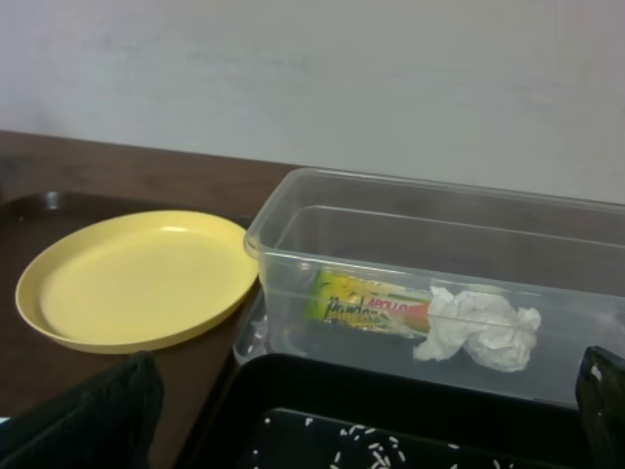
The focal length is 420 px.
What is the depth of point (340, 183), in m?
0.35
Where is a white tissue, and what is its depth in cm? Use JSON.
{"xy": [475, 321], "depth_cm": 25.8}
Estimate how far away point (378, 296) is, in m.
0.26
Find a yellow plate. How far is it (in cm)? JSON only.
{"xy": [143, 279], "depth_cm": 36.6}
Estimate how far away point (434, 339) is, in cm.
27.2
